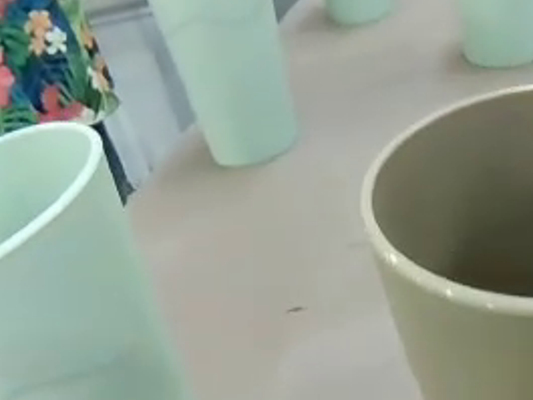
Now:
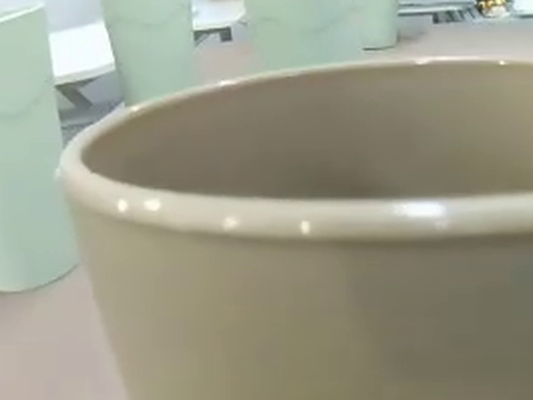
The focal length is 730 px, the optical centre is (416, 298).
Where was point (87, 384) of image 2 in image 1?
[310, 246]
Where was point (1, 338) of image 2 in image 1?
[229, 205]
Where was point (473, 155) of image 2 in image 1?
out of view
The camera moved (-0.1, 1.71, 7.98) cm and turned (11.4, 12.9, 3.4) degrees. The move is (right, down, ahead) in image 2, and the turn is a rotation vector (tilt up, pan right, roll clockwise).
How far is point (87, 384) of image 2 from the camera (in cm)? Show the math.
Match in image 1: (310, 246)
Lens distortion: too large to triangulate
Estimated depth ~ 31.5 cm
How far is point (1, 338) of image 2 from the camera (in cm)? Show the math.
Match in image 1: (229, 205)
Lens distortion: too large to triangulate
Estimated depth ~ 35.5 cm
